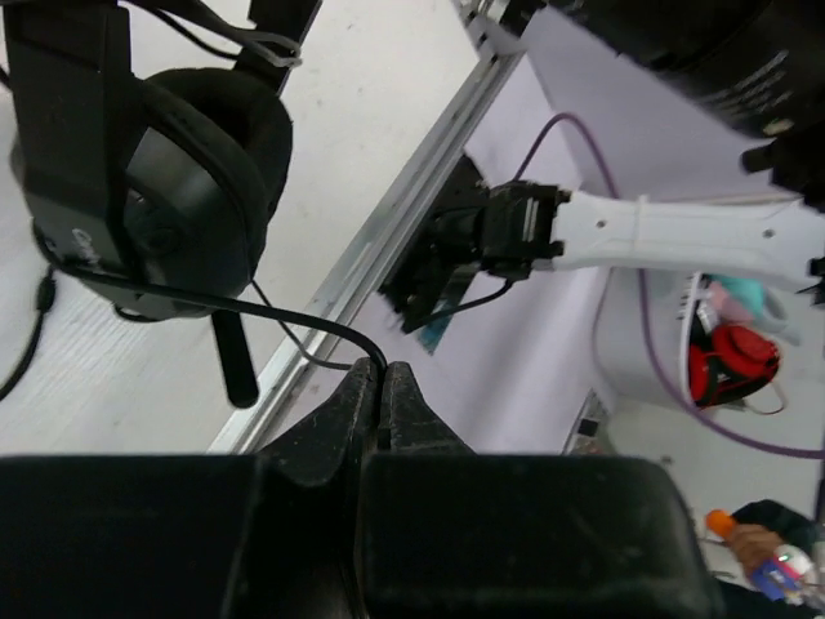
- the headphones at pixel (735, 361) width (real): 14.1 centimeters
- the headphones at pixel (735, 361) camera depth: 73.4 centimeters
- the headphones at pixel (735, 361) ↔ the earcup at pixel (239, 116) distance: 78.2 centimeters
